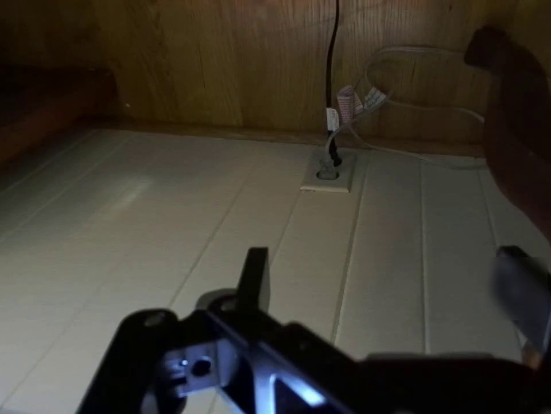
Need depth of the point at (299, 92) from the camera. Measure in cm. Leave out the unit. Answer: 65.6
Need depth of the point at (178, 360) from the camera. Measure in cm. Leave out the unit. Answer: 10.9
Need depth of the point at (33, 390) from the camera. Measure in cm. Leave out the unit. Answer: 36.1
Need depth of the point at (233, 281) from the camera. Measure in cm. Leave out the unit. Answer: 44.6
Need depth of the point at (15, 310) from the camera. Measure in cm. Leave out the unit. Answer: 43.5
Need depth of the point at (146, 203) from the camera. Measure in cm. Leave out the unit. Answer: 57.6
